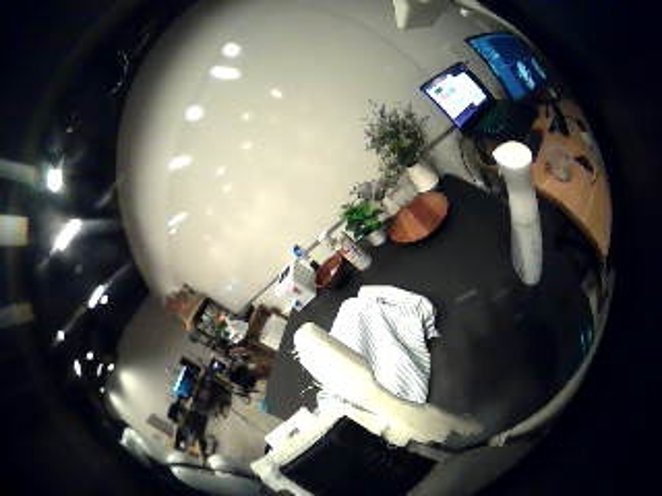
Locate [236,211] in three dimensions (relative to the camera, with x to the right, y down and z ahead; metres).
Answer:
(-0.631, -0.225, 0.948)

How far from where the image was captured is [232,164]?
765 millimetres

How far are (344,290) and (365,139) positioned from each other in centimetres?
70.1

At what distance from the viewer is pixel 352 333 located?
451 millimetres

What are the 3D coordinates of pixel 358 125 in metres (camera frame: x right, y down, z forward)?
(0.131, -0.545, 0.590)

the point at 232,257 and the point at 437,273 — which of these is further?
the point at 232,257

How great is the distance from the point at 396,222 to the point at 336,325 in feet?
1.606

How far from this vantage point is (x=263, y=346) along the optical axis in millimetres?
1213

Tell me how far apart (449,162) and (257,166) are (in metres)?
1.017

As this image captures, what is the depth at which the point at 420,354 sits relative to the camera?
10.18 inches

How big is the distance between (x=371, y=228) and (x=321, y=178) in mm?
383

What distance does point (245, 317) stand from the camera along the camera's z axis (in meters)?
1.500

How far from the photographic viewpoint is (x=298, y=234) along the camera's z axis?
3.211 feet

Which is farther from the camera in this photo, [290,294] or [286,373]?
[290,294]

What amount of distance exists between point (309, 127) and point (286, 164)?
8.73 inches

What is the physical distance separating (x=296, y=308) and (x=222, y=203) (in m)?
0.861

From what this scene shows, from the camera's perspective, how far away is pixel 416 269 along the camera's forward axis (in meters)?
0.450

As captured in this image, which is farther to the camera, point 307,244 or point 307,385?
point 307,244

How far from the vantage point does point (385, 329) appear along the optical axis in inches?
12.40

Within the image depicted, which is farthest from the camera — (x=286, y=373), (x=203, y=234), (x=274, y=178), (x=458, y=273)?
(x=203, y=234)

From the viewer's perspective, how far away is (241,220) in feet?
3.214

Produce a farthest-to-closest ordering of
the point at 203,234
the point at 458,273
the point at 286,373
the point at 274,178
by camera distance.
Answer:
the point at 203,234
the point at 274,178
the point at 286,373
the point at 458,273

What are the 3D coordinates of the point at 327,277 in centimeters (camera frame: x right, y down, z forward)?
(-1.1, 17.4, 80.9)
